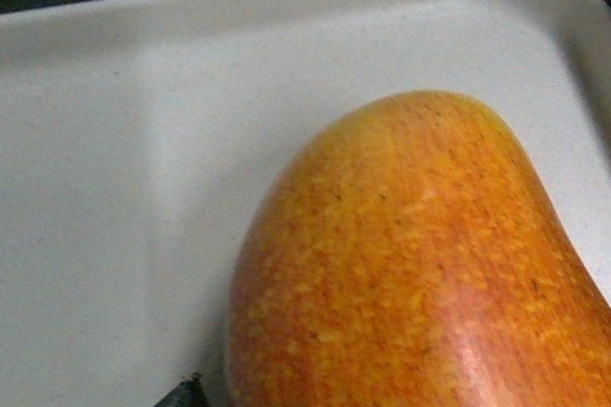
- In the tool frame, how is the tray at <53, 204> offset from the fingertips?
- 3.1 inches left, 0.8 inches up, 1.5 inches forward.
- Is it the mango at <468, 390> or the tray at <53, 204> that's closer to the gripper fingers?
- The mango.
